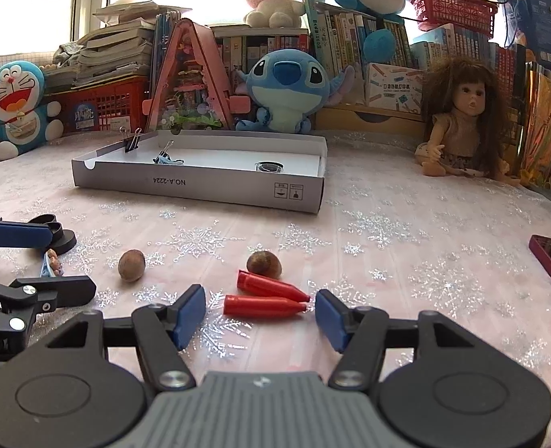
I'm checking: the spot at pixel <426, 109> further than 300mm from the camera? Yes
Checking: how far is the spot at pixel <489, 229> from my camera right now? The spot at pixel <489, 229> sits about 273mm away.
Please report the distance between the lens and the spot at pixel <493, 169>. Around 444mm.
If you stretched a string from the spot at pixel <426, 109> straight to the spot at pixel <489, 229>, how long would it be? I'd say 320mm.
